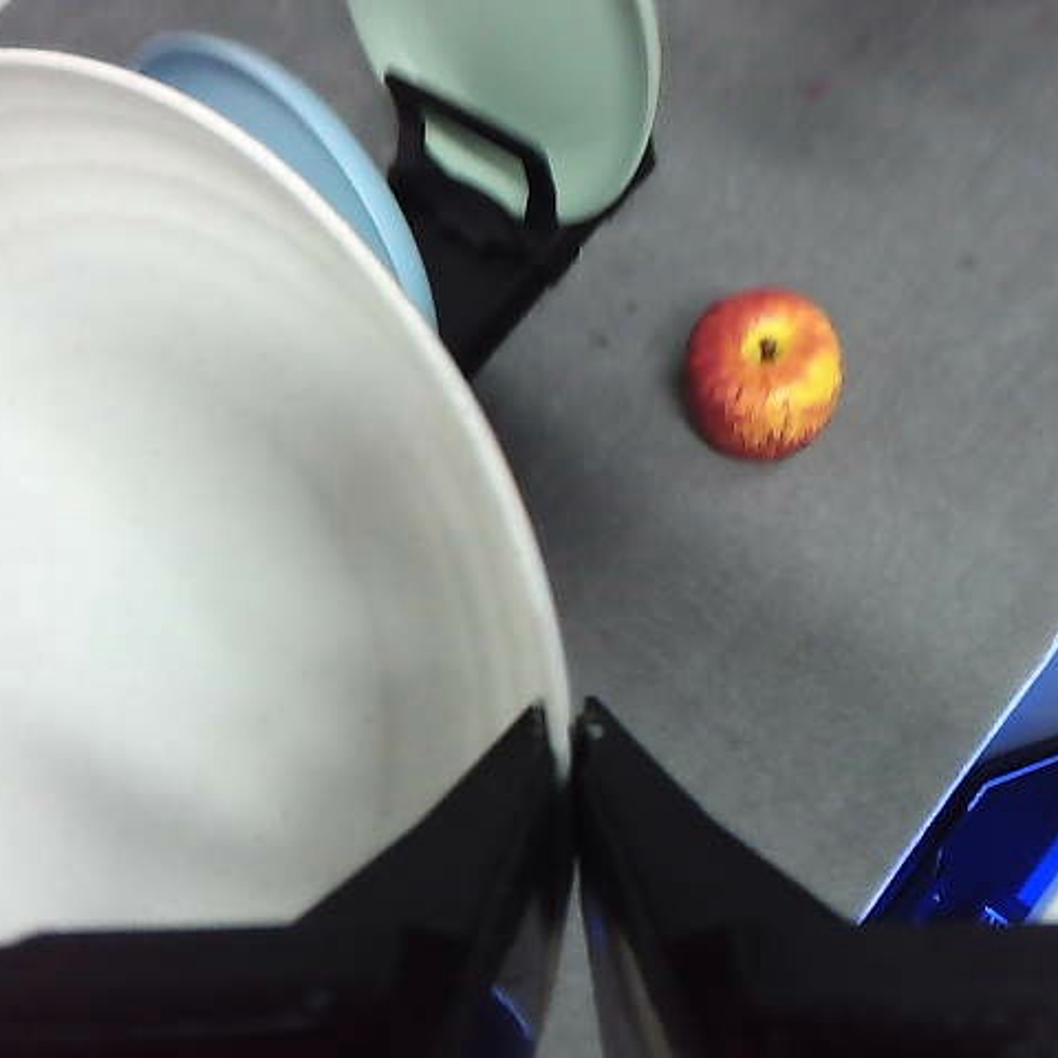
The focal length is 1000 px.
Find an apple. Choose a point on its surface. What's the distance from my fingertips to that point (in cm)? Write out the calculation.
Where the fingertips would meet: at (564, 732), depth ≈ 13.3 cm
Apple: at (765, 373), depth ≈ 44.3 cm
Ahead = object depth − fingertip depth = 44.3 − 13.3 = 31.0 cm
Right of the fingertips ≈ 8.9 cm
Down from the fingertips ≈ -9.6 cm
Distance = √(ahead² + right² + down²) = √(31.0² + 8.9² + (-9.6)²) = 33.7 cm
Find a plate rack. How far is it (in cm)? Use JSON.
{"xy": [483, 243], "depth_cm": 52.9}
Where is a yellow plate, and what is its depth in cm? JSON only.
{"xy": [131, 505], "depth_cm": 18.2}
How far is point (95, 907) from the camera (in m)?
0.185
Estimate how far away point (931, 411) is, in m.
0.470
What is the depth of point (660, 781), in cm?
10.5
